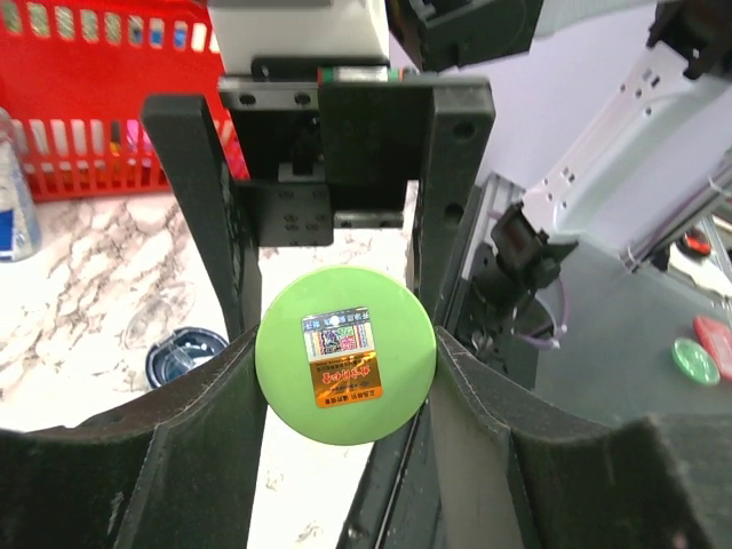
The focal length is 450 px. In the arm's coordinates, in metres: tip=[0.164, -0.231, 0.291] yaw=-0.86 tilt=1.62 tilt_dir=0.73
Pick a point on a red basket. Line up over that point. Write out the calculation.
Red basket: at (82, 62)
Going straight down, the gripper lands at: (237, 533)
Error right in the picture ≈ -0.200 m
Error up in the picture ≈ 0.276 m
Picture right, in the arm's axes = (cos(yaw), sin(yaw)) = (cos(-0.86), sin(-0.86)) = (0.652, -0.758)
Picture up, in the arm's axes = (-sin(yaw), cos(yaw)) = (0.758, 0.652)
Move = error right × picture right + error up × picture up = -0.200 × (0.652, -0.758) + 0.276 × (0.758, 0.652) = (0.079, 0.332) m
New position = tip + move = (0.164, -0.231) + (0.079, 0.332) = (0.243, 0.101) m
Distance to move = √(0.079² + 0.332²) = 0.341 m
Lined up to begin with (within 0.02 m)? 0.341 ≥ 0.02, so no
